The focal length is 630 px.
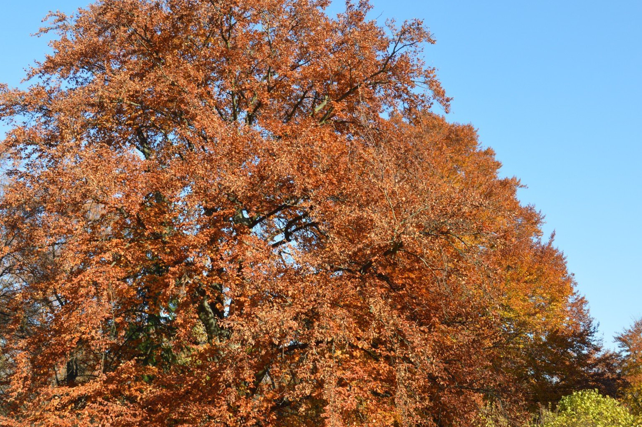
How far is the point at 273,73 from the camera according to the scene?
1822cm

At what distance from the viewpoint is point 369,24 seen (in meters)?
18.0

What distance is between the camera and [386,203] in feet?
43.6

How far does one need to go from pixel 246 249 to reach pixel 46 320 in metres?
6.96

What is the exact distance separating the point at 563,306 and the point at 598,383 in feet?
13.0

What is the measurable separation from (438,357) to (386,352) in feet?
4.46

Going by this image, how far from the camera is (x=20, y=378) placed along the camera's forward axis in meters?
14.3

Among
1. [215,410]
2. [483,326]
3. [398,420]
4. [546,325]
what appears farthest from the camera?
[546,325]

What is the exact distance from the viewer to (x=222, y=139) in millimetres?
13833

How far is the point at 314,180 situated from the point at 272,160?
116 cm

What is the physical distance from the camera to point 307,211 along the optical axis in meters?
14.4

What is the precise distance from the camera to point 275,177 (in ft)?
43.6

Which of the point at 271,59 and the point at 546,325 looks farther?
the point at 546,325

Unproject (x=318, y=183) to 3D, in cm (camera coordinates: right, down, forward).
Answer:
(-6, -67, 1406)

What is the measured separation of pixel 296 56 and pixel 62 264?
8543 mm

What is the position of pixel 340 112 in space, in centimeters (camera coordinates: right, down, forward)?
(55, -285, 1805)

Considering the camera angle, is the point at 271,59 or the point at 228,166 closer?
the point at 228,166

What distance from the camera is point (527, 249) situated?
2956cm

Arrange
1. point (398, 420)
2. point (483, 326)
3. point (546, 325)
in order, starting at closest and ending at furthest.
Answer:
point (483, 326) < point (398, 420) < point (546, 325)

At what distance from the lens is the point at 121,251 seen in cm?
1393

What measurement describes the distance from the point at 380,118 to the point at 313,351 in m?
8.65

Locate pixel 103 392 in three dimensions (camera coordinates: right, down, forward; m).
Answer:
(-4.95, 4.07, 13.93)

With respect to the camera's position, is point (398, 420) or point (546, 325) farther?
point (546, 325)
